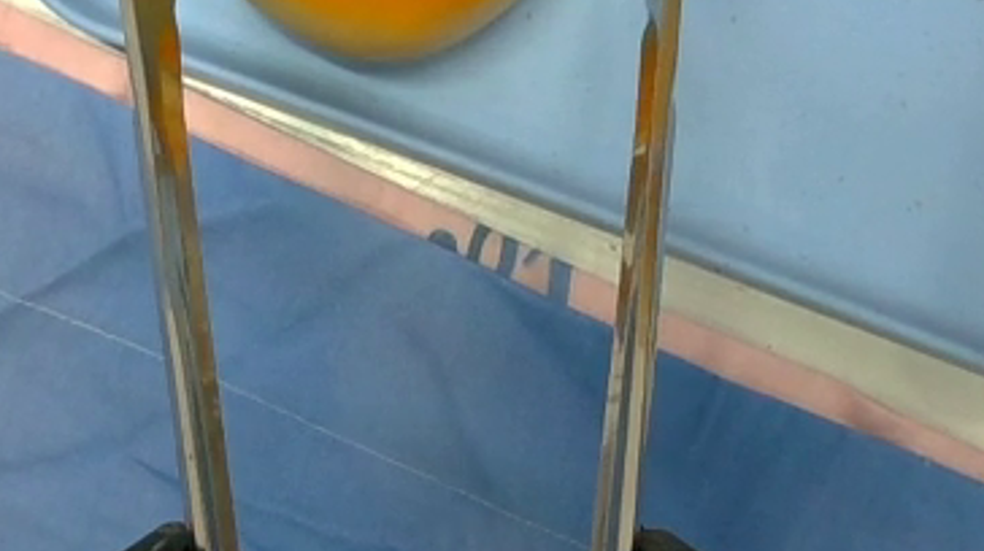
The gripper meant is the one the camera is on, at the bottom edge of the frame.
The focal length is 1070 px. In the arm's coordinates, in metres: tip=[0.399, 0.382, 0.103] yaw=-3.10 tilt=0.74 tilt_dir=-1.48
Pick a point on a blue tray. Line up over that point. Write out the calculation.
Blue tray: pixel (852, 103)
Where the gripper would land: (435, 444)
Error right in the image ≈ 0.089 m
Error up in the image ≈ 0.073 m
Image right, in the arm's axes = (cos(yaw), sin(yaw)) = (cos(-3.10), sin(-3.10)) = (-0.999, -0.042)
Image up, in the arm's axes = (-sin(yaw), cos(yaw)) = (0.042, -0.999)
Move = error right * image right + error up * image up = 0.089 * (-0.999, -0.042) + 0.073 * (0.042, -0.999) = (-0.086, -0.077) m
Target = tip + move = (0.399, 0.382) + (-0.086, -0.077) = (0.313, 0.305) m
Distance to move = sqrt((-0.086)^2 + (-0.077)^2) = 0.115 m
Already lined up (within 0.02 m)? 0.115 >= 0.02, so no
